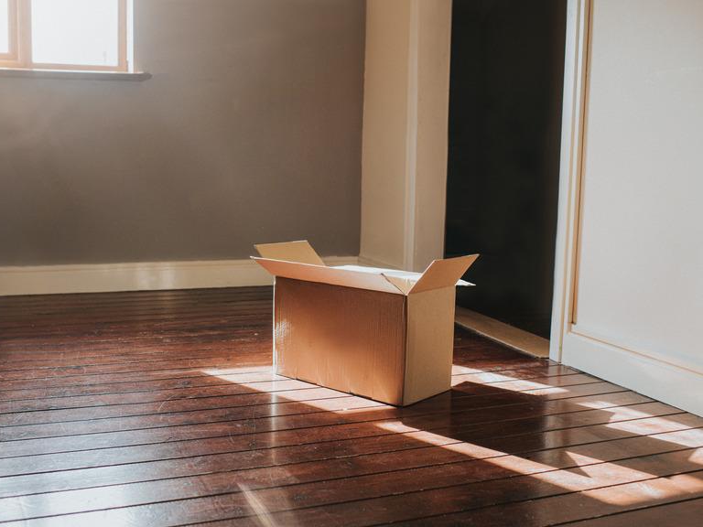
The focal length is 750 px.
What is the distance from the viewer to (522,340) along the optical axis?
2668 mm

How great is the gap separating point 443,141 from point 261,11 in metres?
1.13

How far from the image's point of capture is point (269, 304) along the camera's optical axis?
10.8 ft

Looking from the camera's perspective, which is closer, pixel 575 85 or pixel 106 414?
pixel 106 414

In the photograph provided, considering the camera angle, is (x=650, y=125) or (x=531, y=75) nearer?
(x=650, y=125)

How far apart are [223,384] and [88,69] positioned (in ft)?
6.84

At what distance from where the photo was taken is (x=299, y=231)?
3843mm

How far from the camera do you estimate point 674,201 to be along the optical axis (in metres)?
1.94

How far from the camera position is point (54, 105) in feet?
11.0

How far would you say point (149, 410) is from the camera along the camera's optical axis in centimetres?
183

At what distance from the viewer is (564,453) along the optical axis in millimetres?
1607

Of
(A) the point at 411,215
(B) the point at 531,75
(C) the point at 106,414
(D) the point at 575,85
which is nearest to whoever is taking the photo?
(C) the point at 106,414

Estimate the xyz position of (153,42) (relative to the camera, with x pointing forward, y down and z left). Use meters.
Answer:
(3.47, -1.02, 0.92)

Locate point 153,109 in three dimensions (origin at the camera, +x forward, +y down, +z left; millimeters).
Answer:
(3506, -721, 926)

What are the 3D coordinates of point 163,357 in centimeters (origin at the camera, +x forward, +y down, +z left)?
(235, 29, 59)

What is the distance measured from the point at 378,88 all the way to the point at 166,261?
52.6 inches

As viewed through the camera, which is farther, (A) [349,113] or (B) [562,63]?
(A) [349,113]

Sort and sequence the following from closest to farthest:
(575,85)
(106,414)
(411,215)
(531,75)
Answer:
(106,414) < (575,85) < (531,75) < (411,215)

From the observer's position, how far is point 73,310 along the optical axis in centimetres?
304

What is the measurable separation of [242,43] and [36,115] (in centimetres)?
101

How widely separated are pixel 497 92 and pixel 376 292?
1498mm

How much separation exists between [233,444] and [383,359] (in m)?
0.46

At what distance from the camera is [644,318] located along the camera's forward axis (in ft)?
6.73
